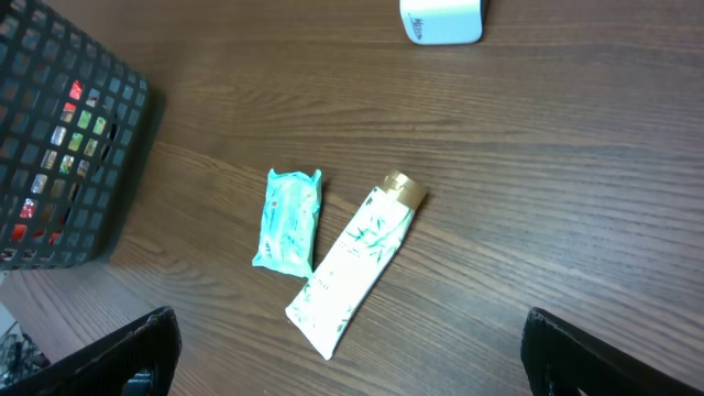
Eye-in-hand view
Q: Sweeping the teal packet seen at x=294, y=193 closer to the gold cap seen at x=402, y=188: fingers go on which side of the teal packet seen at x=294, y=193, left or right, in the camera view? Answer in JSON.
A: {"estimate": "left"}
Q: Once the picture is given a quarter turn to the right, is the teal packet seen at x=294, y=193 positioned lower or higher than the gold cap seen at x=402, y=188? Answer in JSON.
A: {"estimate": "higher"}
